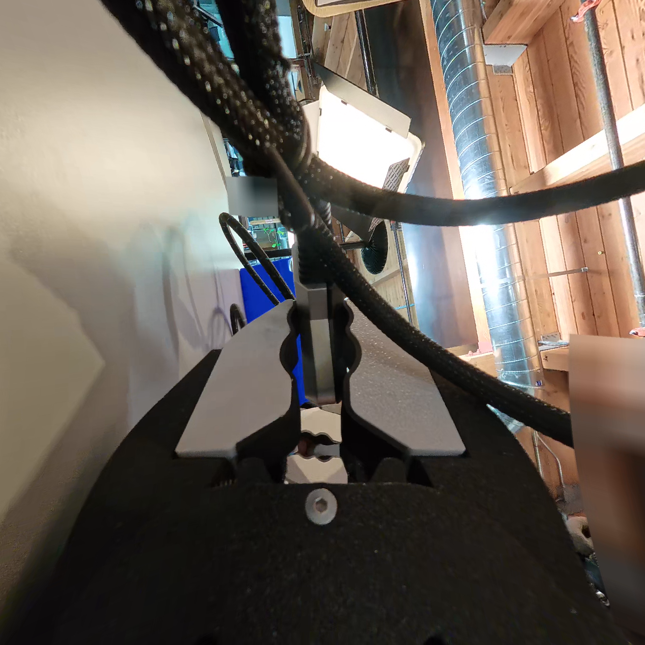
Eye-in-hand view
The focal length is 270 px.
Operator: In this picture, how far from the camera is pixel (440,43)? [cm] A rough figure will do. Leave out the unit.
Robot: 192
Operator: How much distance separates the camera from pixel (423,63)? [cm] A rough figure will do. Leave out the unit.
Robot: 252
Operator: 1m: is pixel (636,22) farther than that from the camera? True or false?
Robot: True
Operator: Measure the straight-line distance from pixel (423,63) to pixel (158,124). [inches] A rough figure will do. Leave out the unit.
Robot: 136
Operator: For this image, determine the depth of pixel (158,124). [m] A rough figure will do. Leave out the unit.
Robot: 0.16
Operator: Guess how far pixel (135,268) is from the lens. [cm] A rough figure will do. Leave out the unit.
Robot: 10
